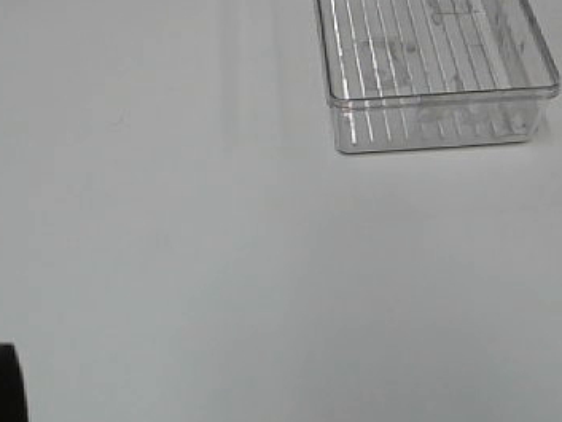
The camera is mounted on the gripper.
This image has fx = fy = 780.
point (152, 359) depth from viewpoint (centimeters) ... 39.6
point-to-point distance point (152, 359)–point (252, 218) (centimeters) ... 9.9
point (448, 375) depth value (centimeters) ... 38.4
point (222, 62) camera distance (centimeters) ... 53.4
